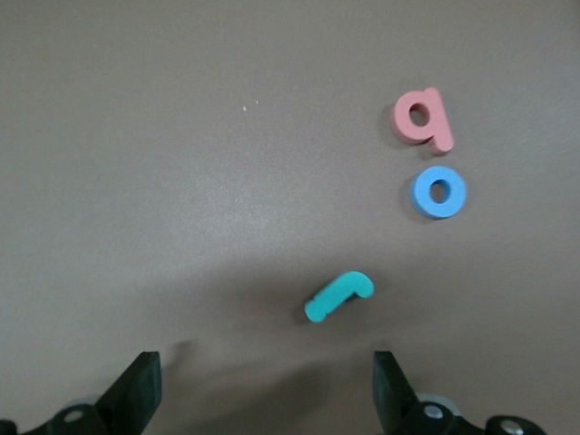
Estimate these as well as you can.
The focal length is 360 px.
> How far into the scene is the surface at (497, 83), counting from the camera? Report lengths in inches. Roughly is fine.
7 in
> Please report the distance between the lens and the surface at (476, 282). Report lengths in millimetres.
176 mm
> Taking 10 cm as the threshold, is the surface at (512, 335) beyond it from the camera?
Yes
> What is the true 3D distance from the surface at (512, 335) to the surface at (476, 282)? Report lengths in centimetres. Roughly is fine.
3 cm
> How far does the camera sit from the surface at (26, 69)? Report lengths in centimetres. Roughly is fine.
18 cm
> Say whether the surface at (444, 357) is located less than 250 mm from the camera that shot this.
Yes
